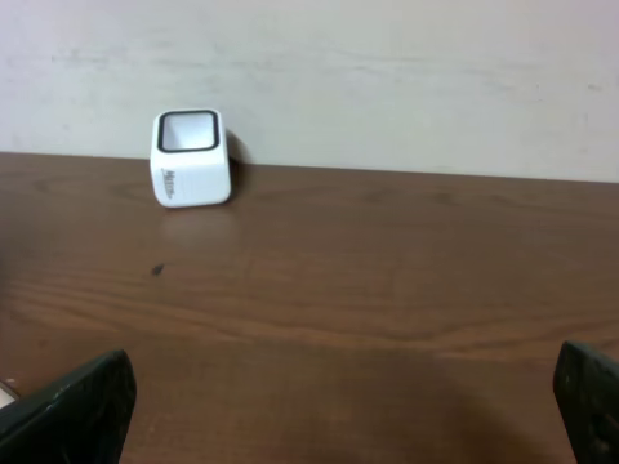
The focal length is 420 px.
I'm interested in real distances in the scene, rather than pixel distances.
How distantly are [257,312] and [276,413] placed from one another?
0.098 metres

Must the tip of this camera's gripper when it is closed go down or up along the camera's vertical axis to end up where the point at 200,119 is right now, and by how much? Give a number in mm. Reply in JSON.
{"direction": "up", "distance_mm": 174}

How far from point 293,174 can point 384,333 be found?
12.30 inches

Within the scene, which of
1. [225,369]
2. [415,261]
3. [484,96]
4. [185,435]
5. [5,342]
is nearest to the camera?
[185,435]

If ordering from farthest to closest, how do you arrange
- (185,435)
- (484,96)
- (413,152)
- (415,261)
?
(413,152) → (484,96) → (415,261) → (185,435)

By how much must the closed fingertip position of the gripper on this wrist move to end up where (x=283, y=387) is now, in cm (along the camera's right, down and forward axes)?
(-2.4, 7.2, 19.3)

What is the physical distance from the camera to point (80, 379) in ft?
0.265

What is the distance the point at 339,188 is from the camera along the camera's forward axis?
54.3 centimetres

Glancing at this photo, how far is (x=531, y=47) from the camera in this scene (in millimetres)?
476

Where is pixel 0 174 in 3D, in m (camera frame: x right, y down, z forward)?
(-0.419, -0.078, 0.593)

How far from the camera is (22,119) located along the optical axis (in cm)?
63.0

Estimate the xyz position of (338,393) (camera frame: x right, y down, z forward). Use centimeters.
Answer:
(2.0, 10.9, 28.2)

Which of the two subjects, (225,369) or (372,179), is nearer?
(225,369)

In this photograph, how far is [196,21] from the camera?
0.523 m

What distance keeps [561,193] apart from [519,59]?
18.1 cm

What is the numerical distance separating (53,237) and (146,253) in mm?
110

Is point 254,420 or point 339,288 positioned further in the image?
point 339,288

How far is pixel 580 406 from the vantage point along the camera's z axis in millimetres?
82

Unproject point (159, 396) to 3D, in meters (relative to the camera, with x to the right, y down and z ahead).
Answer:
(-0.099, 0.110, 0.285)

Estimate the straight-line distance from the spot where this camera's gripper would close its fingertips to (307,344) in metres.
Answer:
0.231

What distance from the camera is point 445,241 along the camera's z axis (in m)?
0.436

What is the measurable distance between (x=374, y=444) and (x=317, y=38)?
45.0 cm

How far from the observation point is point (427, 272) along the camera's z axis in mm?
391

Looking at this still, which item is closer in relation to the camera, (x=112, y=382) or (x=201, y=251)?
(x=112, y=382)

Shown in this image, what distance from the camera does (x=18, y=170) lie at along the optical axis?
605mm

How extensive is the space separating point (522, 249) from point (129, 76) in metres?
0.537

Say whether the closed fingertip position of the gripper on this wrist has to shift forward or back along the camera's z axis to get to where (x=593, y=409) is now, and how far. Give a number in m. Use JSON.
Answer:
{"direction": "back", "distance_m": 0.017}
